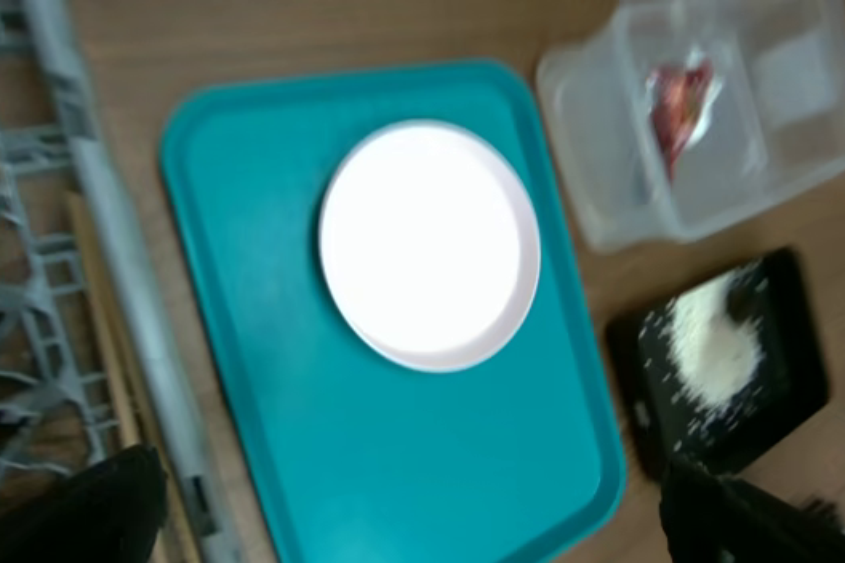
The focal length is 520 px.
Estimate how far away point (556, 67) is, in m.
0.46
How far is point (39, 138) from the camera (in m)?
0.30
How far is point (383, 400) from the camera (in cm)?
38.9
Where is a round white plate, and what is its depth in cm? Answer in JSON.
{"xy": [426, 224], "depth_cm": 40.7}
